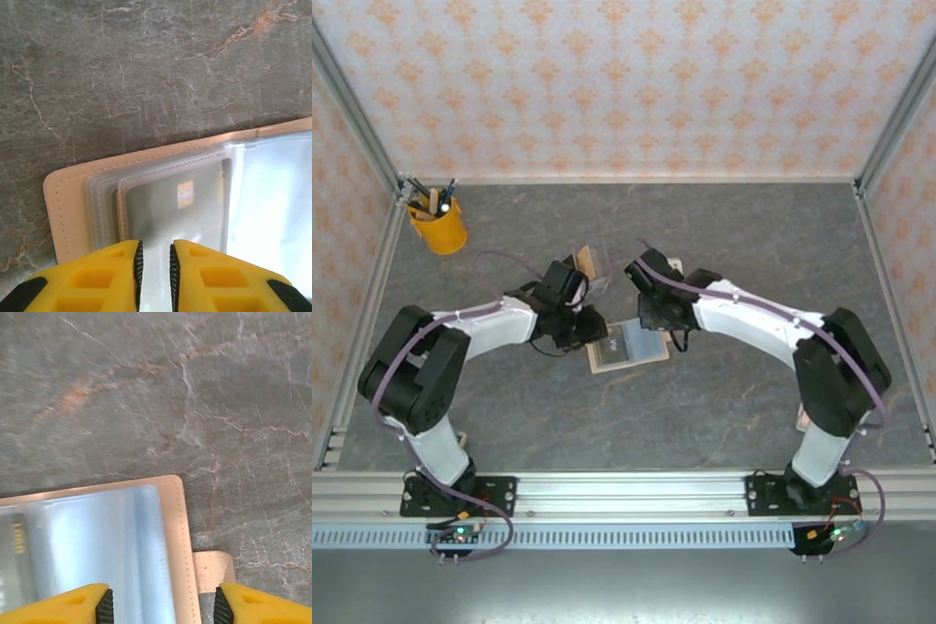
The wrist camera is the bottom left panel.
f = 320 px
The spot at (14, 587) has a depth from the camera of 0.164m.
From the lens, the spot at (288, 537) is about 0.160m away.
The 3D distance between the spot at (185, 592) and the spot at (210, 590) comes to 0.013m.
